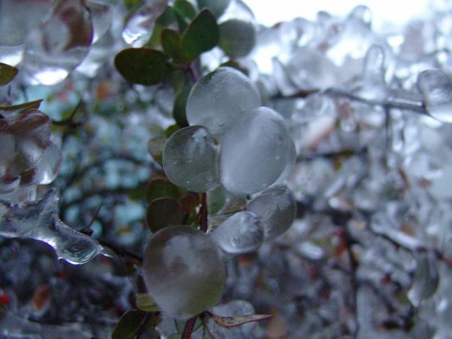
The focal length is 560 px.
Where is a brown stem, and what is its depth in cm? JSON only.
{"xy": [203, 213], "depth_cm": 15.1}
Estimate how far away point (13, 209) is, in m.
0.14
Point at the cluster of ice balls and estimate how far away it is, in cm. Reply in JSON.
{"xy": [231, 165], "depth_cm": 13.2}
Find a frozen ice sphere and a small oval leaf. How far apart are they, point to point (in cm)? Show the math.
Frozen ice sphere: pixel (183, 271), depth ≈ 12.7 cm
Small oval leaf: pixel (237, 319), depth ≈ 14.5 cm
Difference in the image plane ≈ 2.0 cm
Depth difference = 14.5 − 12.7 = 1.8 cm
Distance = √(difference in the image plane² + depth difference²) = √(2.0² + 1.8²) = 2.7 cm
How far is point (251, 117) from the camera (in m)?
0.13
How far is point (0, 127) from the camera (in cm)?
13.9
